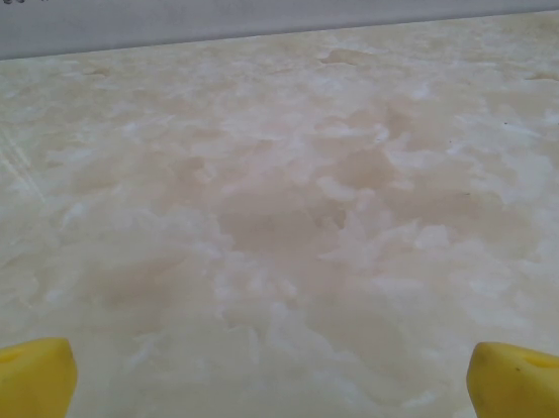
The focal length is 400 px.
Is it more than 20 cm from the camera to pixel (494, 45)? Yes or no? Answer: yes
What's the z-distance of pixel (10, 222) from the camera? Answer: Around 22.9 cm.
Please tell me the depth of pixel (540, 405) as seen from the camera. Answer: Roughly 7.1 cm from the viewpoint.
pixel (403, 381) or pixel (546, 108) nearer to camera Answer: Pixel (403, 381).
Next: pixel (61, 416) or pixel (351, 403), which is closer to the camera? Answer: That's pixel (61, 416).
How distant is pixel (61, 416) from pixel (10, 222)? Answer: Approximately 18.3 cm.
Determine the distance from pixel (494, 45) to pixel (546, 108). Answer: It's about 9.4 cm.
